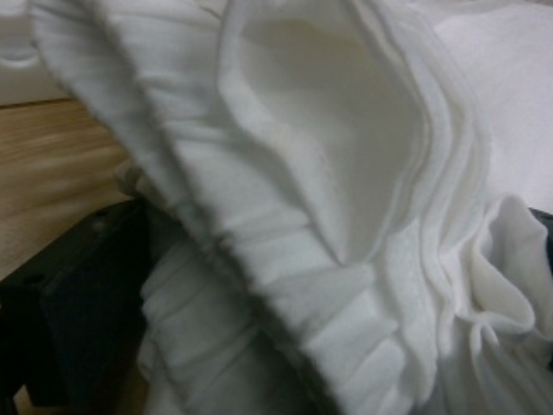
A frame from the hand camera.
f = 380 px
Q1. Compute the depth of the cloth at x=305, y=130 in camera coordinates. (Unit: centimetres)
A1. About 7.1 cm.

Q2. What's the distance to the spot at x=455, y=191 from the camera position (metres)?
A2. Maybe 0.078 m.

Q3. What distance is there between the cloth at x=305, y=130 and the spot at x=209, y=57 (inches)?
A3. Looks like 0.9 in.

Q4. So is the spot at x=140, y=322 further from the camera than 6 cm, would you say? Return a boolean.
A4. True

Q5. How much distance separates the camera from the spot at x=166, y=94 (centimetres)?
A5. Around 6.9 cm.

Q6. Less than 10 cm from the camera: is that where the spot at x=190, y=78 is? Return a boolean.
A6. True

